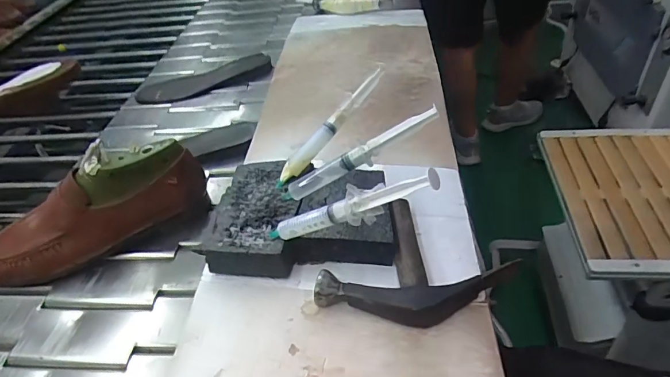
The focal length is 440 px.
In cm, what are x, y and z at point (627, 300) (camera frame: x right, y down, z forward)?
(49.3, 18.8, 74.2)

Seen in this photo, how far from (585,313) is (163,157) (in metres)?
0.91

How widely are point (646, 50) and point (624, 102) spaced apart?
0.525 ft

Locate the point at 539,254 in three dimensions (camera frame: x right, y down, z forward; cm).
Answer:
(54.8, 17.8, 117.8)

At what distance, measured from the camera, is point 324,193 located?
1.379ft

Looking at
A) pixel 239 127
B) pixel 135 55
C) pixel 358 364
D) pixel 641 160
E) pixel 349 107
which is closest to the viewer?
pixel 358 364

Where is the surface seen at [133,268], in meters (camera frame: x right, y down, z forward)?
(-0.238, 0.095, 0.521)

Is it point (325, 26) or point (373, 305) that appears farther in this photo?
point (325, 26)

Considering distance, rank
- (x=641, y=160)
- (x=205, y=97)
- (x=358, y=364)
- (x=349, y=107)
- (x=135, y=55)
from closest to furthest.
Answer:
(x=358, y=364)
(x=349, y=107)
(x=205, y=97)
(x=641, y=160)
(x=135, y=55)

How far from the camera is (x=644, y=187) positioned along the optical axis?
82.0 cm

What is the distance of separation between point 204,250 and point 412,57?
46.5cm

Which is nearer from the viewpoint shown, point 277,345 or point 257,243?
point 277,345

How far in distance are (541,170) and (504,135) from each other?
0.27 m

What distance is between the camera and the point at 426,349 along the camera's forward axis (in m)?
0.33

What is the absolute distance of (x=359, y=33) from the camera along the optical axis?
77.0cm

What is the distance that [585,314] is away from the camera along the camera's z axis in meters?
0.94

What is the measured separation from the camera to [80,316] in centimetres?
45.6

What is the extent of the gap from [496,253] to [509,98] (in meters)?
1.48

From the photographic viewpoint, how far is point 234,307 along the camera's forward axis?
1.233ft

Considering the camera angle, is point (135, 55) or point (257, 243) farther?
point (135, 55)

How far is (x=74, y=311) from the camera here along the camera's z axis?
0.46m

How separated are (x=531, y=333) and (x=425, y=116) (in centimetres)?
88.6

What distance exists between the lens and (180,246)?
51.7cm
